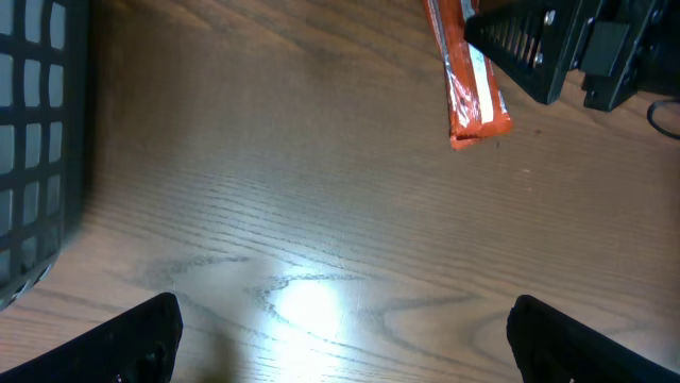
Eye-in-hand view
Input: How far does the arm still need to advance before the fingertips are even with the orange-white packet?
Output: Estimated 0.214 metres.
Input: Please say if the orange-white packet is on the left or right of the tool.
Output: The answer is right.
